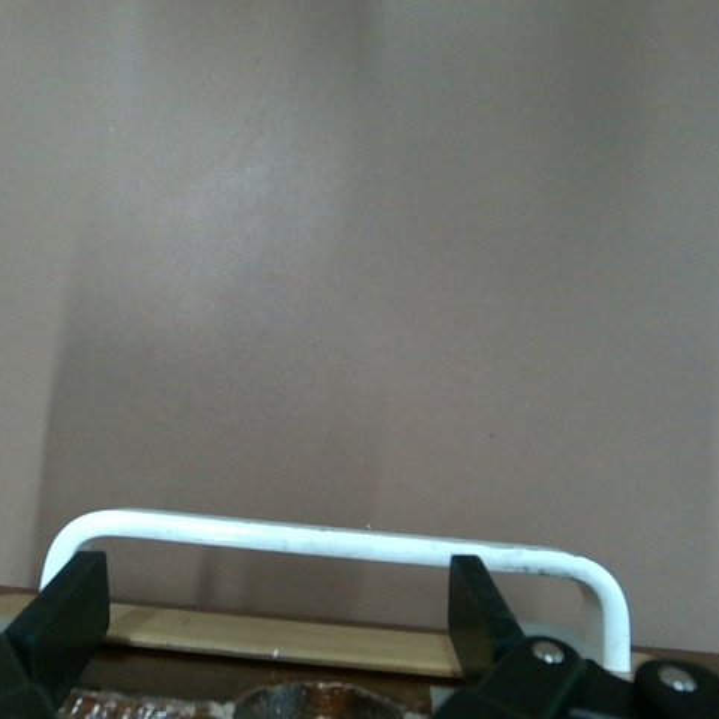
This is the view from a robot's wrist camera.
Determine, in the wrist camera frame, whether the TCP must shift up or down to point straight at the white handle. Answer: Down.
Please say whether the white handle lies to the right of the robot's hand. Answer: Yes.
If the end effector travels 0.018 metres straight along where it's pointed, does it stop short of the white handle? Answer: No.
